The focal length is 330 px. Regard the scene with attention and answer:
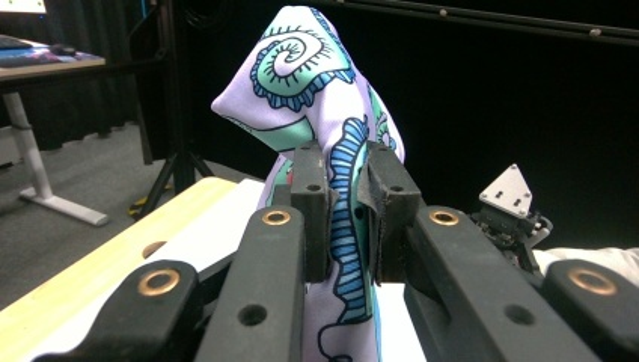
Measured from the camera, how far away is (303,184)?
0.085 m

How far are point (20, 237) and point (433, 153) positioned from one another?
174.9 centimetres

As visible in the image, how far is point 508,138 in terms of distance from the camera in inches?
42.76

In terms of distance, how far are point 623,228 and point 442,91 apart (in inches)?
29.31

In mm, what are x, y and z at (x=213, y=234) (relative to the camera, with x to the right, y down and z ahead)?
(-175, 88, 540)

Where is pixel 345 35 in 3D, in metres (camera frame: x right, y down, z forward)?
(0.094, -0.518, 1.158)

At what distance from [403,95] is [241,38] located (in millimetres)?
713

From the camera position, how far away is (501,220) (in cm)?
40.8

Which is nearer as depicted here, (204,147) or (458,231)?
(458,231)

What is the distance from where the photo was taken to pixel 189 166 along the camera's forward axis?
1604 mm

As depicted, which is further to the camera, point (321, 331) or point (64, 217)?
point (64, 217)

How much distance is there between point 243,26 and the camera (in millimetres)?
1335

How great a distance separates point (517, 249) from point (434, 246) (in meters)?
0.412

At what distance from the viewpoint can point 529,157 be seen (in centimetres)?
108.4

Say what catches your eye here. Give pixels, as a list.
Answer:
- cloth (317, 98)

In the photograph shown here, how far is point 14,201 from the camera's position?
1.596m

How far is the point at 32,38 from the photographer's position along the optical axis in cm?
177.6

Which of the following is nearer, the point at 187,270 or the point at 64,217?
the point at 187,270
